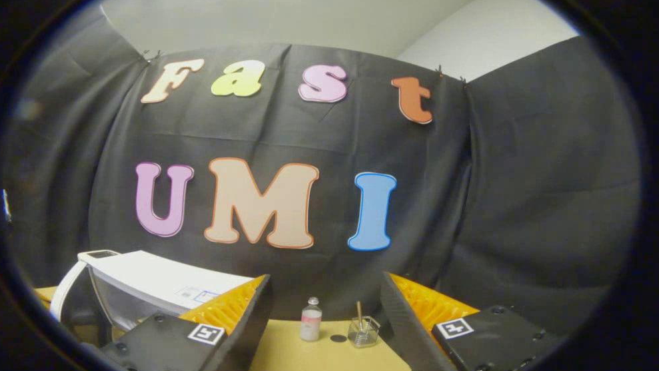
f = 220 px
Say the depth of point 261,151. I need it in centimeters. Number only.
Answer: 68.8
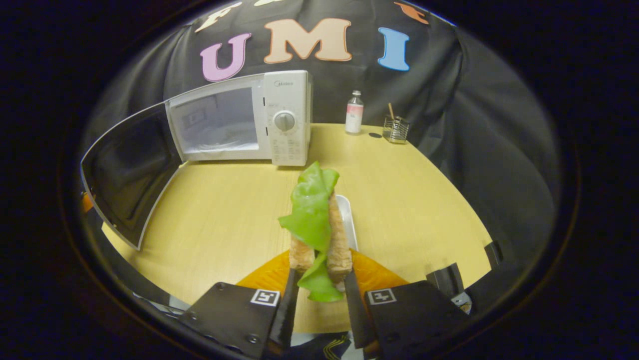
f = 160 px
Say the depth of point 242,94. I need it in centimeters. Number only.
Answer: 29.7
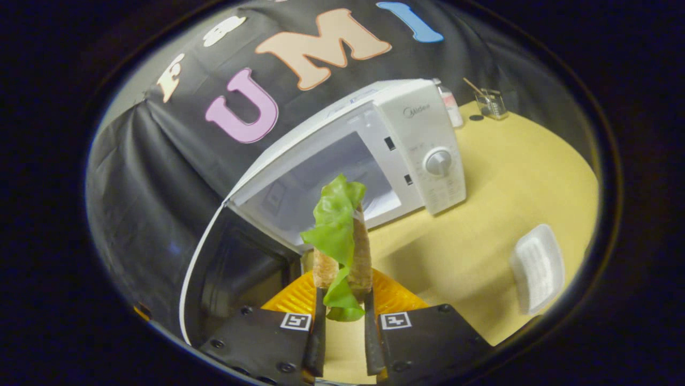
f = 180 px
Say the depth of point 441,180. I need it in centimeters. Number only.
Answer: 23.5
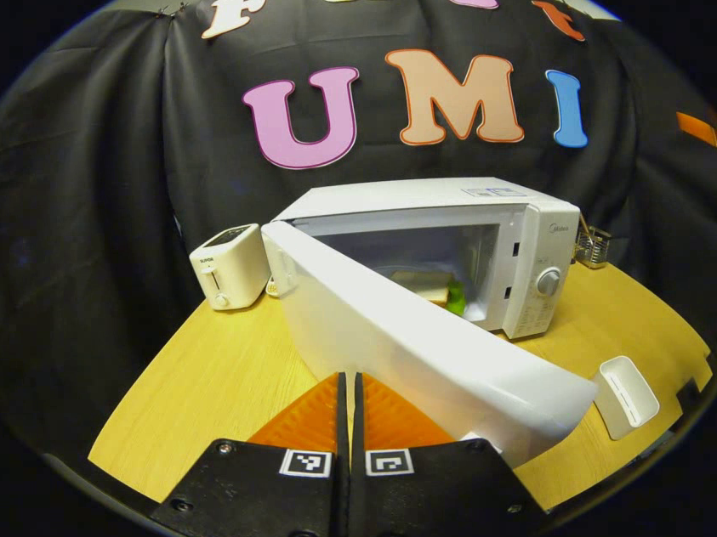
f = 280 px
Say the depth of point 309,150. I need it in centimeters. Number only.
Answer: 63.9
